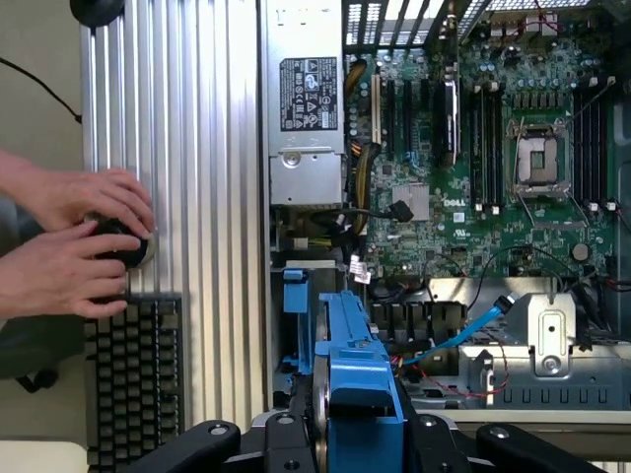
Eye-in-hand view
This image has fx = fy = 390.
Measured in 3D, the distance from the board at (492, 176) to pixel (96, 161) is 0.523 m.
Looking through the camera, the board at (492, 176) is about 0.473 m away.
In the depth comparison of pixel (47, 134) and pixel (93, 21), the closer one is pixel (93, 21).
Pixel (91, 91) lies at a distance from pixel (513, 46) of about 0.555 m.
Pixel (47, 134) lies at a distance from pixel (247, 199) of about 1.374 m.
Relative to the camera, pixel (247, 199) sits at a depth of 0.519 m.
In camera coordinates, pixel (91, 91) has a depth of 0.529 m.
Seen from the camera, pixel (348, 425) lies at a depth of 0.099 m.
